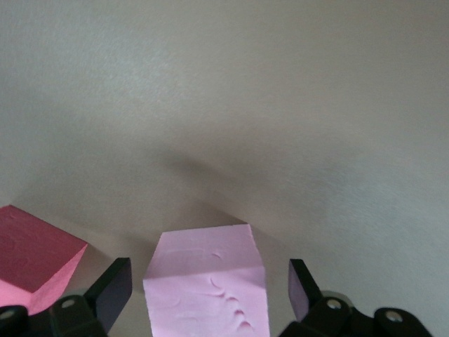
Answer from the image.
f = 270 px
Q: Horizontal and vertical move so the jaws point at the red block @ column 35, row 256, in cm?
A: About 10.4cm to the left and 1.2cm up.
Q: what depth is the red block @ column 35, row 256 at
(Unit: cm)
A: It's about 16.0cm away.
